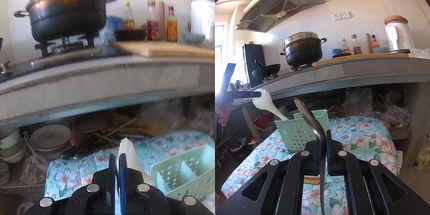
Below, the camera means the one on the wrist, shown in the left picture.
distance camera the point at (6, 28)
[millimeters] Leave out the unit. 604
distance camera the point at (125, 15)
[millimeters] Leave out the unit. 657
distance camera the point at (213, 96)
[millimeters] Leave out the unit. 631
